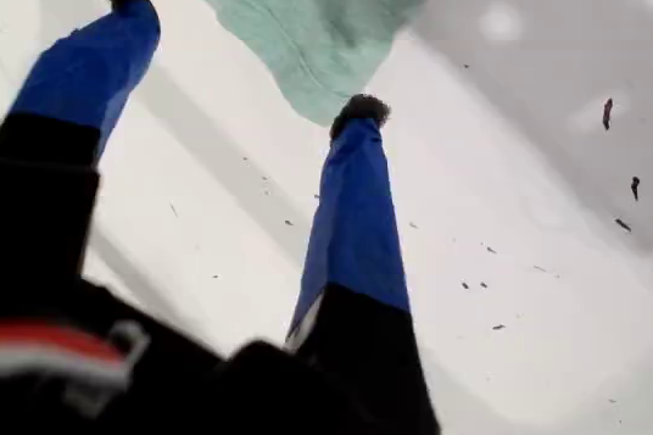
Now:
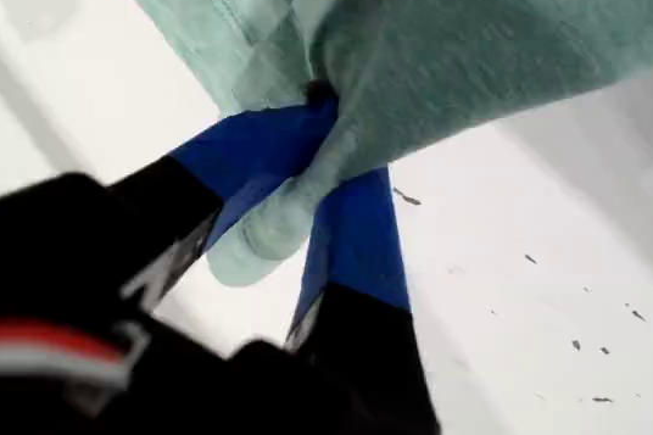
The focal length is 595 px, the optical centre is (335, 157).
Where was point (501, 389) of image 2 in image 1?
[425, 321]
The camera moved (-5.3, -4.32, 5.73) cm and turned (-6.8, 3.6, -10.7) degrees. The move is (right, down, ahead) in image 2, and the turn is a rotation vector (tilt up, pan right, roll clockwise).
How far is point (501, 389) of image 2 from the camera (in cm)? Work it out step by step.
In image 1: (425, 321)
Lens distortion: small
With the camera's turn undone = (425, 321) rotated by (6.8, -3.6, 10.7) degrees = (361, 257)
Parallax in x = 361 − 501 = -140 px
Pixels from centre = 361 − 335 = 26 px
Depth = (focal length × move right − pixels from centre × move ahead) / parallax = (595 × (-5.3) − 26 × 5.73) / (-140) = (-3153.5 − 148.98) / (-140) = -3302.48 / (-140) = 23.6 cm
